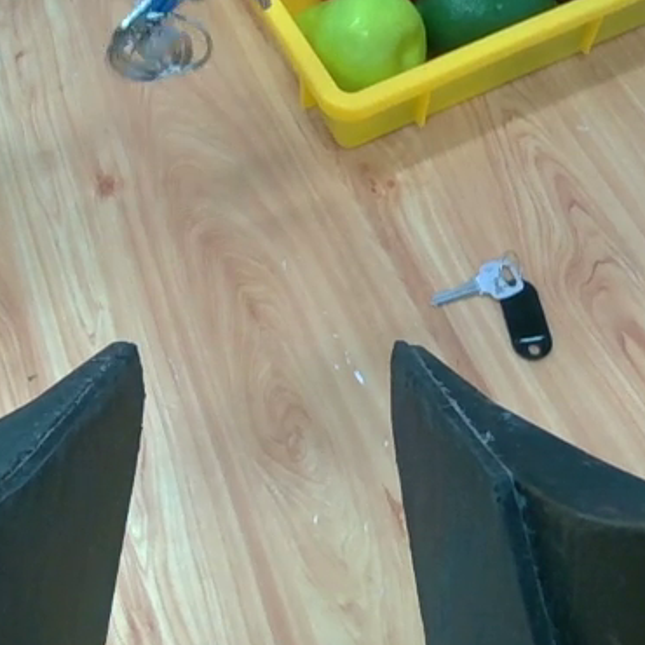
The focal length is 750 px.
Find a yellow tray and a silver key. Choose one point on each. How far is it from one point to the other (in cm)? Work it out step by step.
Yellow tray: pixel (366, 112), depth ≈ 41.5 cm
Silver key: pixel (495, 285), depth ≈ 42.4 cm
Offset across the image ≈ 12.1 cm
Depth offset = 42.4 − 41.5 = 0.9 cm
Straight-line distance = √(offset across the image² + depth offset²) = √(12.1² + 0.9²) = 12.1 cm
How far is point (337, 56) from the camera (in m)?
0.43
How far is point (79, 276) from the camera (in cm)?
44.4
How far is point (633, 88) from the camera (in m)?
0.48
